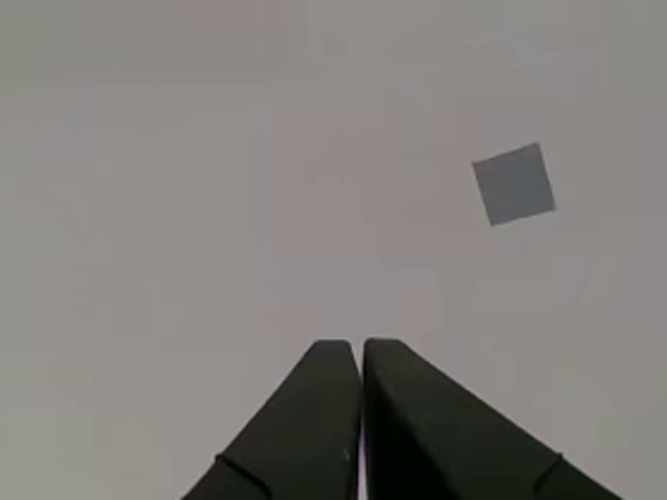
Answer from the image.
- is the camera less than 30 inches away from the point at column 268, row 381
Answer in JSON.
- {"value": true}
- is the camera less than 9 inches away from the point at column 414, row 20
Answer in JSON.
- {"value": false}
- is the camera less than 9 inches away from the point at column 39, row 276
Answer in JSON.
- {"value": false}
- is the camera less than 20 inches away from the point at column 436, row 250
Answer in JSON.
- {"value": true}
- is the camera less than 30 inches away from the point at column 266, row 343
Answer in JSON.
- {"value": true}
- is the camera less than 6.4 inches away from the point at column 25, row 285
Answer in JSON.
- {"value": false}
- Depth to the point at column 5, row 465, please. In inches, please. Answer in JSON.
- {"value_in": 12.7}
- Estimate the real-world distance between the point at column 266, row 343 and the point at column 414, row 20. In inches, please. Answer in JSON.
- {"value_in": 4.8}
